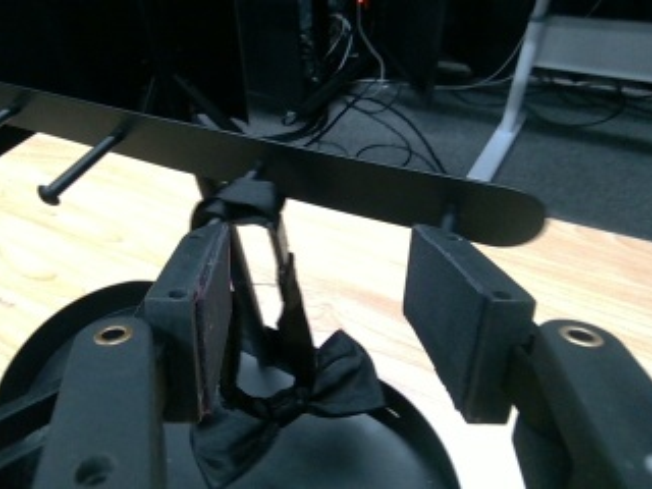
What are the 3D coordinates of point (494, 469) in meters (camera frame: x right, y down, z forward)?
(0.092, 0.124, 0.253)

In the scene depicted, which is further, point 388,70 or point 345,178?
point 388,70

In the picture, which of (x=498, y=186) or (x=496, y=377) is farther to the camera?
(x=498, y=186)

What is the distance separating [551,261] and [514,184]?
114.1 centimetres

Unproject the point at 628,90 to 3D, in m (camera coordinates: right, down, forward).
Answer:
(1.105, -0.567, 1.734)

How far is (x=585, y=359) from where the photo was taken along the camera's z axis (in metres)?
0.065

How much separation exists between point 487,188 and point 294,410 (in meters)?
0.135

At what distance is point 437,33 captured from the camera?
53.52 inches

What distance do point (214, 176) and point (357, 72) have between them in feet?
5.805

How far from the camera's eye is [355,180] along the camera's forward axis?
14.5 centimetres

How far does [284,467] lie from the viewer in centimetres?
25.4

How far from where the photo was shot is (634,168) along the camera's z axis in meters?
1.433

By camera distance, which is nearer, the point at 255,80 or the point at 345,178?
the point at 345,178

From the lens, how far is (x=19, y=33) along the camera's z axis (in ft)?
3.337

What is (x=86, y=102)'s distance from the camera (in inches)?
6.65

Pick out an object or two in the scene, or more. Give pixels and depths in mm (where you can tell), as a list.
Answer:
- black bow tie (300, 392)
- stand (259, 157): 153 mm

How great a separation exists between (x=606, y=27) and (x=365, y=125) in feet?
2.474

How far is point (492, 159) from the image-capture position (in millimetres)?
1444
